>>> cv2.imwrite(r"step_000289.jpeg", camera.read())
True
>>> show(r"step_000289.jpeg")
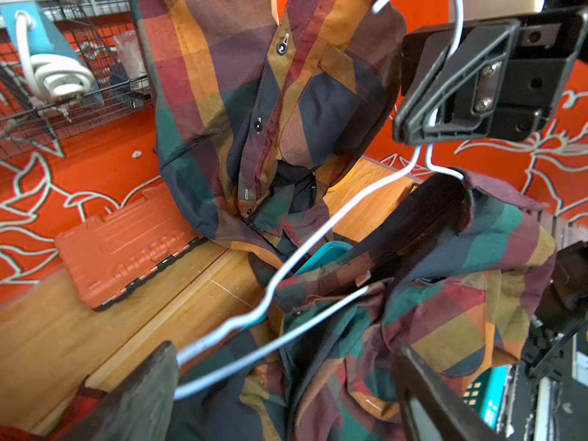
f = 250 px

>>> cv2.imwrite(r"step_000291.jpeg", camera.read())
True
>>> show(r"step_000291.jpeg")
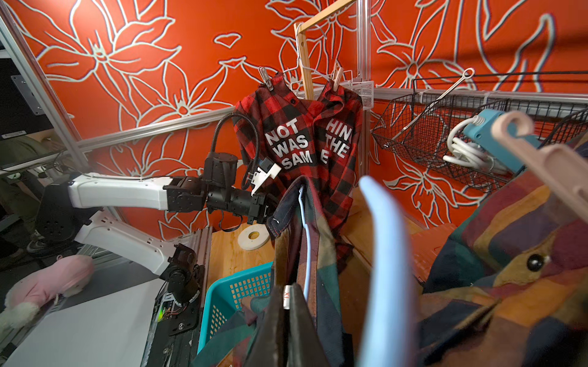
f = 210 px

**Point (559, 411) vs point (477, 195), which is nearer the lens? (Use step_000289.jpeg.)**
point (477, 195)

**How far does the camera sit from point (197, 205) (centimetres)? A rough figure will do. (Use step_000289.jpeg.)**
40

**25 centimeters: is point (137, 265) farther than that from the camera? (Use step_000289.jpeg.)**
yes

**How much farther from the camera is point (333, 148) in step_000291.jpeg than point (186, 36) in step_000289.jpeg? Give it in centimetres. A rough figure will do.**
33

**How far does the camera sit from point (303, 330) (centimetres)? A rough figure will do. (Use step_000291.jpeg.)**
7

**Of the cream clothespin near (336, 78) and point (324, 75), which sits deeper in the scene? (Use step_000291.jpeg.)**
point (324, 75)

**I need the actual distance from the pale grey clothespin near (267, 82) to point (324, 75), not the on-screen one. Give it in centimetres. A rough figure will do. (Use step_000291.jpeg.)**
35

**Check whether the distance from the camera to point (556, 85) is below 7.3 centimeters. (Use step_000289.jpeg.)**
no

